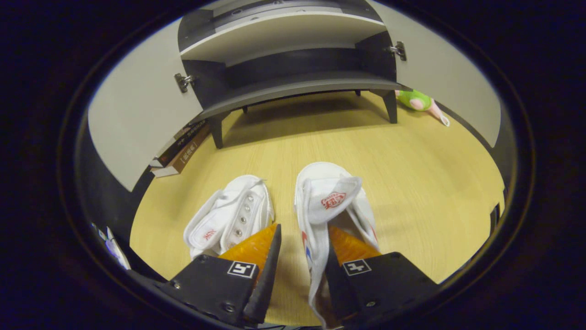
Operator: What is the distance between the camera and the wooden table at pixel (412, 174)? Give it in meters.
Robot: 0.19
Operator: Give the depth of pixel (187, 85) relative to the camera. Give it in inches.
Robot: 8
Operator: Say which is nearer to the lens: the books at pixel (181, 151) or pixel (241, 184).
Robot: pixel (241, 184)
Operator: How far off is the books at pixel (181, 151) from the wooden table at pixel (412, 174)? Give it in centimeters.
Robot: 56
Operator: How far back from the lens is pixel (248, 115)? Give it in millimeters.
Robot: 497
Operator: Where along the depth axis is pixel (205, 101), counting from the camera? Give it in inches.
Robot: 11
